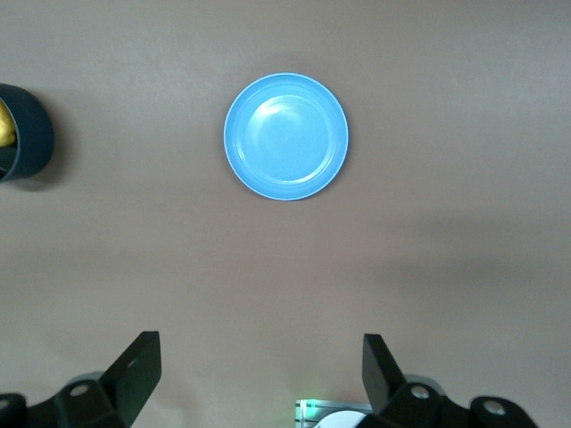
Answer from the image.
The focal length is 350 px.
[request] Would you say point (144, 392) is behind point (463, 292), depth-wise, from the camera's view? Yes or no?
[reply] No
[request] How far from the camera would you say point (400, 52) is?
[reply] 53 centimetres
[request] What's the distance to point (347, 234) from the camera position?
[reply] 59 centimetres
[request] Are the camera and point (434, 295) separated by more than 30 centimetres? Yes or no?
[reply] Yes
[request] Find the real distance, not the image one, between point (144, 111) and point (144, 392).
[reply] 54 centimetres
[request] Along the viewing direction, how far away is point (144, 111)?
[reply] 58 centimetres
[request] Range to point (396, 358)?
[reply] 63 centimetres
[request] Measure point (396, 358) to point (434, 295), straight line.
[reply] 14 centimetres
